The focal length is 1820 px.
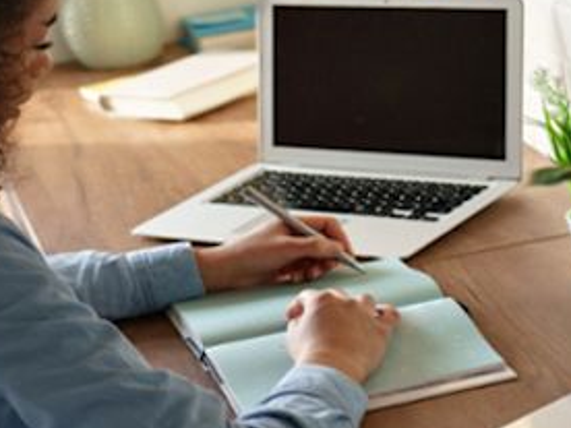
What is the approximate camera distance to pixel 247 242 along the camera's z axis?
176 centimetres

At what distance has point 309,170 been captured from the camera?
207cm

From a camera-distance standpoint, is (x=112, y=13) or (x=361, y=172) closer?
(x=361, y=172)

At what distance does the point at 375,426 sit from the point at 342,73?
69cm

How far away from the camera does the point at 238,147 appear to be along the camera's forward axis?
2240 millimetres

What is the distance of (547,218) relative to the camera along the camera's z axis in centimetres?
188

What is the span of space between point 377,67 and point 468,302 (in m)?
0.43

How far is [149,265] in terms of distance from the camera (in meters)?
1.72

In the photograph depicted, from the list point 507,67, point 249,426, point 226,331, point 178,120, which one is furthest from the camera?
point 178,120

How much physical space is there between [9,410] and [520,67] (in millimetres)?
759

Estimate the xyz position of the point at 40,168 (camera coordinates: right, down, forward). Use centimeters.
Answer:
(-30, -6, 224)

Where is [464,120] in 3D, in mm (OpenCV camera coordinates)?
(194, -101, 1975)

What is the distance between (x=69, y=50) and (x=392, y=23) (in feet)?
2.92

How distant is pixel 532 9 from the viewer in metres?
2.14

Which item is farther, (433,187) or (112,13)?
(112,13)

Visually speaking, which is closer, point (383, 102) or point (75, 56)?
point (383, 102)

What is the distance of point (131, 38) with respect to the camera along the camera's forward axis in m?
2.68

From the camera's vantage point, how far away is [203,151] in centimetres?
223

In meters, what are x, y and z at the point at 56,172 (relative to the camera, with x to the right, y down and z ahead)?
(-0.28, -0.05, 2.20)

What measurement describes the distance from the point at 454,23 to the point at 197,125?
503 millimetres

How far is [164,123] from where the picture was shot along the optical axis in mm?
2394

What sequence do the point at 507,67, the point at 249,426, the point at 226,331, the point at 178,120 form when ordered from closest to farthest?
the point at 249,426
the point at 226,331
the point at 507,67
the point at 178,120

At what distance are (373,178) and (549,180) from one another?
97 cm
